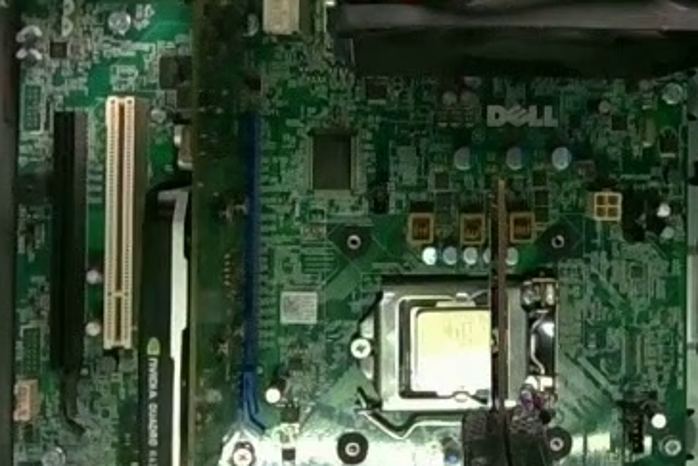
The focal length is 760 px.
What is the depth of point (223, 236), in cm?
23.1
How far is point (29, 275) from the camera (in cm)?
26.7
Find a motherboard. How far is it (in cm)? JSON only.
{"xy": [292, 259], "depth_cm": 27.5}
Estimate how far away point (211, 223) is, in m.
0.219
